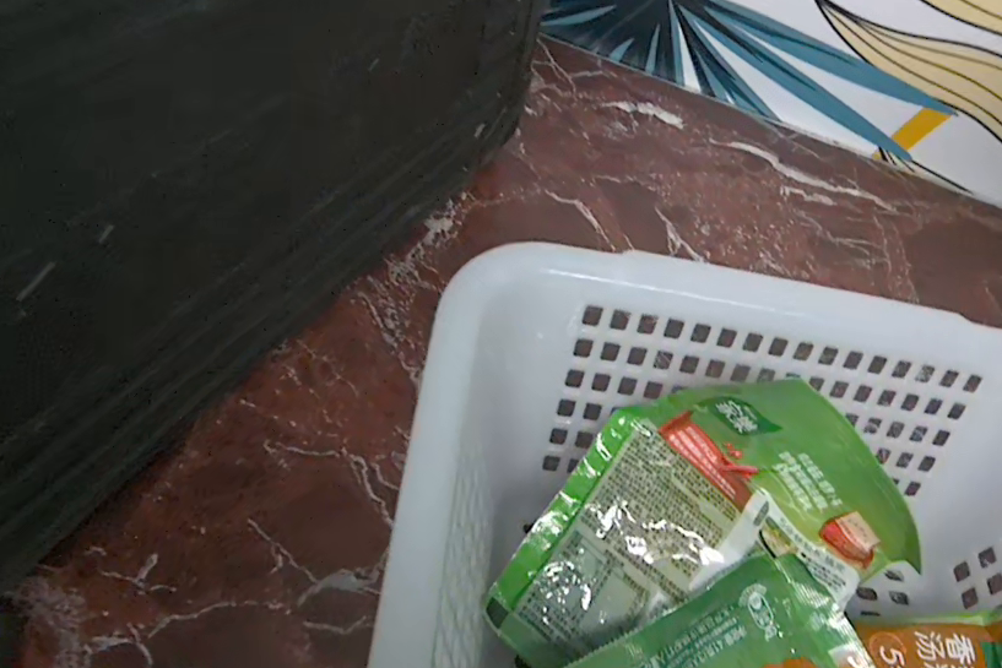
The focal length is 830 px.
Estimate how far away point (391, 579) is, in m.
0.201
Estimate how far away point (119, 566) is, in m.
0.284
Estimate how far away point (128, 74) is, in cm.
19.9
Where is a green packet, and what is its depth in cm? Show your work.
Location: (715, 474)
Edge pixels: (516, 551), (886, 474)
Apparent span = √((886 - 516)² + (551 - 474)²) = 378 px
True span ≈ 14.5 cm
Distance from the camera = focal length × true span / apparent span = 830 × 14.5 / 378 = 31.8 cm
